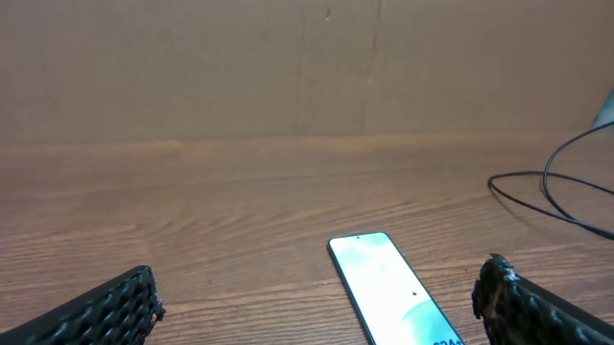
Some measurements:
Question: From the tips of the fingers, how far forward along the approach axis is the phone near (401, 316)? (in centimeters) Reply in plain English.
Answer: The phone near (401, 316) lies ahead of the gripper tips, along the gripper axis, by 12.4 centimeters.

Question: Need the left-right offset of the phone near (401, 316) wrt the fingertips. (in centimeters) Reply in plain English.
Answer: To line the gripper up with the phone near (401, 316), it needs to move 8.5 centimeters right.

